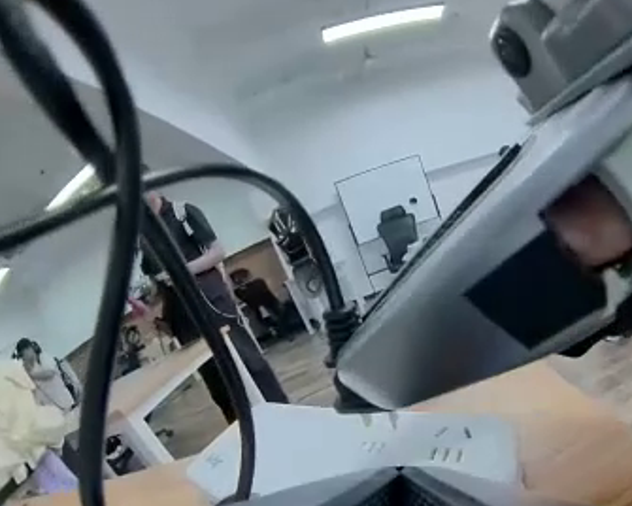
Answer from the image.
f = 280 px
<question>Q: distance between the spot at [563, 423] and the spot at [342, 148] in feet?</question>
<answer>About 13.0 feet.</answer>
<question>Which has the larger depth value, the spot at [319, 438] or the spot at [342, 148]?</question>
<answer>The spot at [342, 148].</answer>
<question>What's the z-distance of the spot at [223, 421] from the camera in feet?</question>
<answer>About 6.9 feet.</answer>
